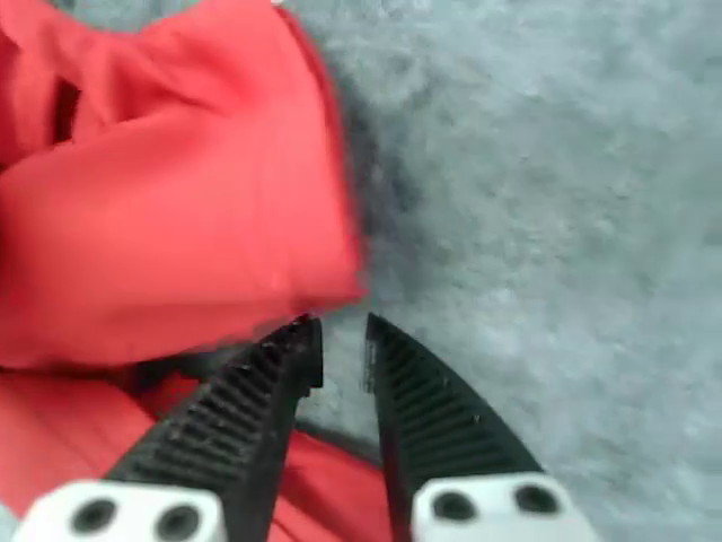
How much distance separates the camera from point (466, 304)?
Approximately 14.9 cm.
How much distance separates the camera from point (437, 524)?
Approximately 7.2 cm.
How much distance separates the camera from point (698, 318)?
Approximately 14.3 cm.
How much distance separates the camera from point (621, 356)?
Approximately 14.9 cm.
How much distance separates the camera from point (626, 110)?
Approximately 12.8 cm.
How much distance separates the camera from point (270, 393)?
Approximately 10.6 cm.
